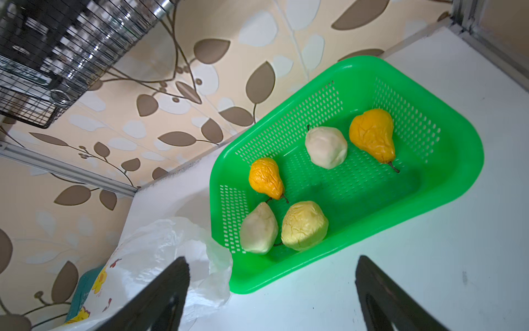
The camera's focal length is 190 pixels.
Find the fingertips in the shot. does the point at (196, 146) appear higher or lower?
Higher.

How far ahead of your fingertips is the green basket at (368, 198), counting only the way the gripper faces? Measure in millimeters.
About 186 millimeters.

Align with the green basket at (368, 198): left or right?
Right.

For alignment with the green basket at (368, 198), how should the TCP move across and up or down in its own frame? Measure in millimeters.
160 millimeters to the right and 96 millimeters down.

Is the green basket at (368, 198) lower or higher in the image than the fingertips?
Higher.

